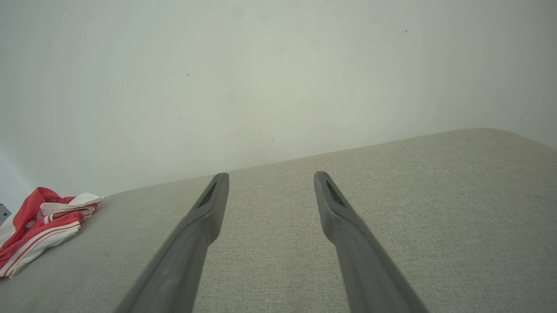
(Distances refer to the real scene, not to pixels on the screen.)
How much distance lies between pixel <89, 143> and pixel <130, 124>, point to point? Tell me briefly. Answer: It's about 21.0 cm.
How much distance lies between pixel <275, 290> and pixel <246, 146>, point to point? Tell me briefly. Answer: It's about 51.4 cm.
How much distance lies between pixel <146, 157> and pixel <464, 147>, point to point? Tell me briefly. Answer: It's about 88.2 cm.
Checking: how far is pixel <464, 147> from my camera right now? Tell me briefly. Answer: Estimated at 36.2 cm.
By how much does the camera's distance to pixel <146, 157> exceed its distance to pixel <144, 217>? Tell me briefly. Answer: 33.7 cm.
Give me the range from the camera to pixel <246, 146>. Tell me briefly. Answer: I'd estimate 67.8 cm.
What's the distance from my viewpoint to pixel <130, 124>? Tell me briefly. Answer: Maybe 69.9 cm.
